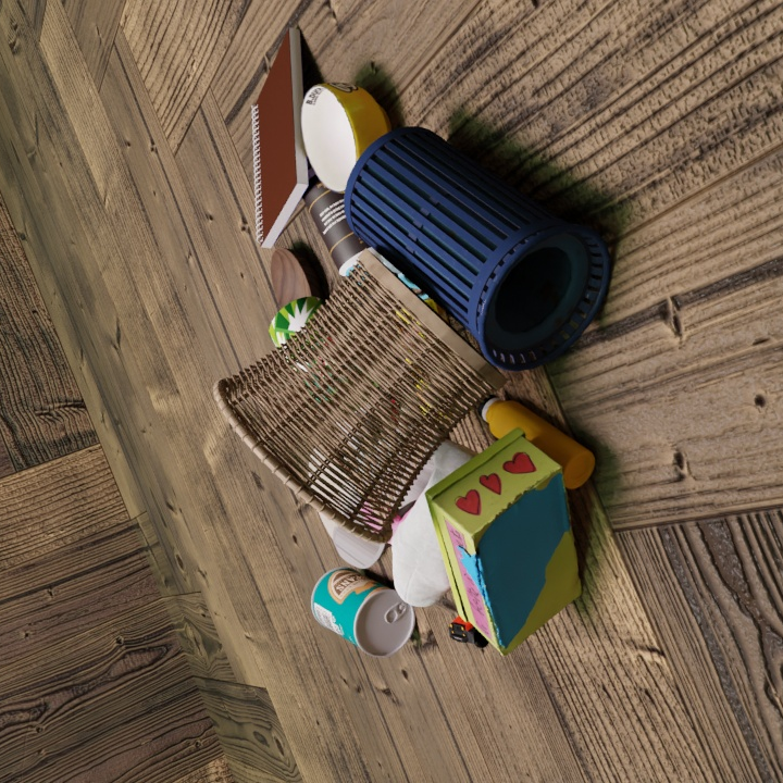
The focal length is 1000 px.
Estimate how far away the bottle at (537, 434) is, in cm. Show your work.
Edges: (485, 403), (590, 477)
True size ≈ 13.1 cm
Apparent size = √((590 - 485)² + (477 - 403)²) = 128 px
Distance from the camera = focal length × true size / apparent size = 1000 × 13.1 / 128 = 102.3 cm
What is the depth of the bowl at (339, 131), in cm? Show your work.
Edges: (342, 84), (342, 193)
True size ≈ 11.8 cm
Apparent size = 193 - 84 = 109 px
Distance from the camera = focal length × true size / apparent size = 1000 × 11.8 / 109 = 108.3 cm
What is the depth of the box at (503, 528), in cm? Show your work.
Edges: (484, 450), (535, 632)
True size ≈ 19.0 cm
Apparent size = √((535 - 484)² + (632 - 450)²) = 189 px
Distance from the camera = focal length × true size / apparent size = 1000 × 19.0 / 189 = 100.5 cm
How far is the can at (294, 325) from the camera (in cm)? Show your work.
Edges: (302, 297), (317, 401)
True size ≈ 13.2 cm
Apparent size = √((317 - 302)² + (401 - 297)²) = 105 px
Distance from the camera = focal length × true size / apparent size = 1000 × 13.2 / 105 = 125.7 cm
